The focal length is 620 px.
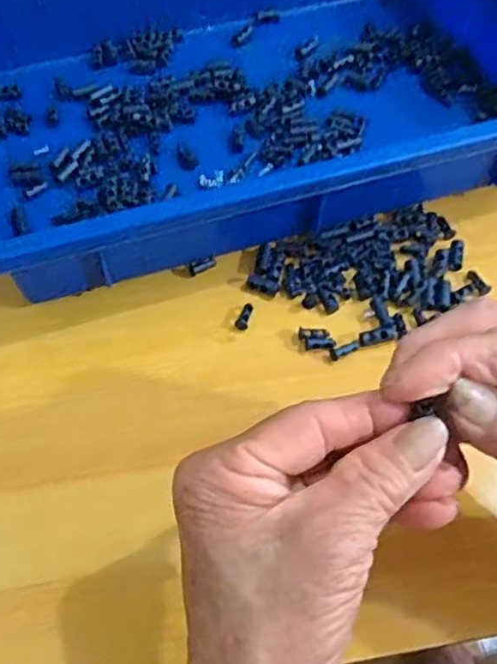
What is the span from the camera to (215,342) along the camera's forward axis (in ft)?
1.112

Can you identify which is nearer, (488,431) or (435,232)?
(488,431)

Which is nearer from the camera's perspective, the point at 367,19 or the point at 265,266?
the point at 265,266

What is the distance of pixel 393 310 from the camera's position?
34.9cm

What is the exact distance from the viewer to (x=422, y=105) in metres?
0.440

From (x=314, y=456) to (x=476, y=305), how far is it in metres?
0.083

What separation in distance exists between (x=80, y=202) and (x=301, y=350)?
16.8 centimetres

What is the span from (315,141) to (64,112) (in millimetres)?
174

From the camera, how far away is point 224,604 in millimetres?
177

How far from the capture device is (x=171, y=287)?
360 mm

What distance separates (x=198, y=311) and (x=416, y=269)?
0.418 feet

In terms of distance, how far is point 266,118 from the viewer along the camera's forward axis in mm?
429

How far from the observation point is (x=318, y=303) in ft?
1.159

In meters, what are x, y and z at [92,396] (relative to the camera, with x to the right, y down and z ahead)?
(-0.082, 0.034, 0.321)

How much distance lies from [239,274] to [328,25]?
23.4cm

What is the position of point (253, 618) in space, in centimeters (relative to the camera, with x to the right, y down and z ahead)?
(0.1, 8.3, 17.3)

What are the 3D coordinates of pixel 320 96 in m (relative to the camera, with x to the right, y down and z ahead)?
(0.050, -0.162, 0.445)

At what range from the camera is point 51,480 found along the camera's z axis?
29.7cm

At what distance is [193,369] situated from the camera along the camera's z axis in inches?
12.97

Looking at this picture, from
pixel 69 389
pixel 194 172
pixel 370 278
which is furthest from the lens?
pixel 194 172

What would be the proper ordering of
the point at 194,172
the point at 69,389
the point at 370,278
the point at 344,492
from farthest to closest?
the point at 194,172 → the point at 370,278 → the point at 69,389 → the point at 344,492

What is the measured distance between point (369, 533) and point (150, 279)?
220 mm

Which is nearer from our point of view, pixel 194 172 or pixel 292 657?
pixel 292 657
